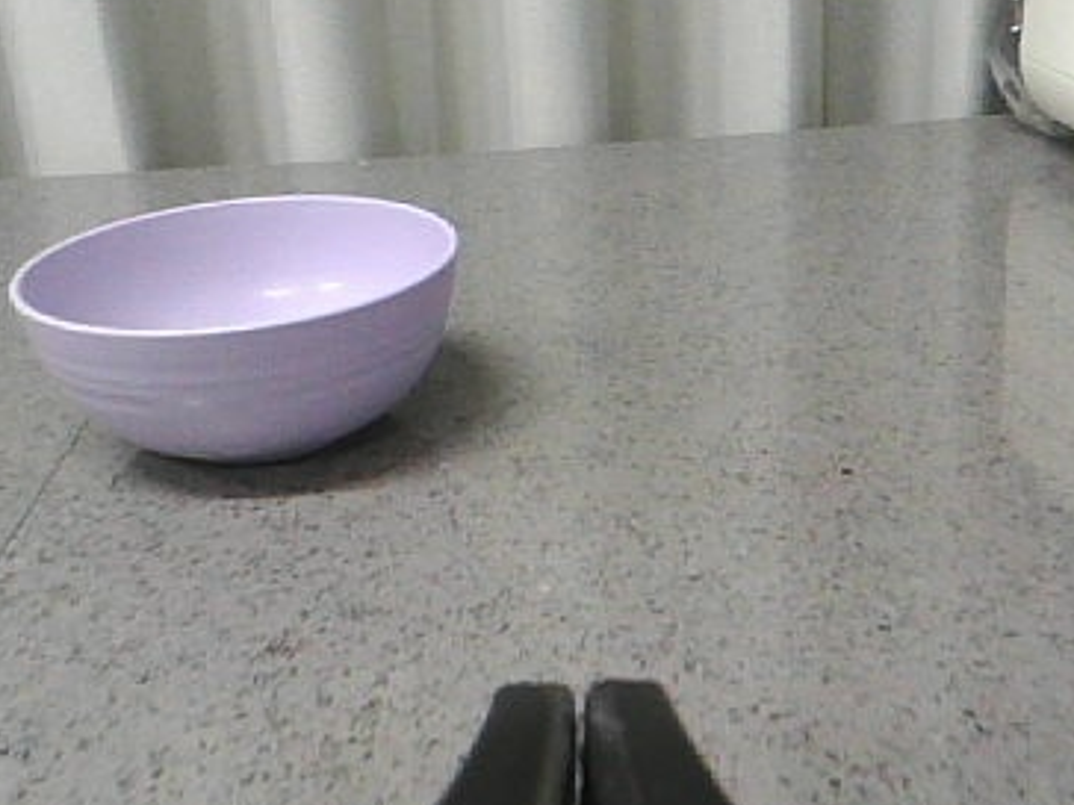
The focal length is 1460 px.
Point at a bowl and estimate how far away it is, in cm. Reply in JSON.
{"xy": [187, 302], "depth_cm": 49.5}
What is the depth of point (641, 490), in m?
0.413
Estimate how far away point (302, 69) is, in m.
0.784
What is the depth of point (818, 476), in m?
0.417
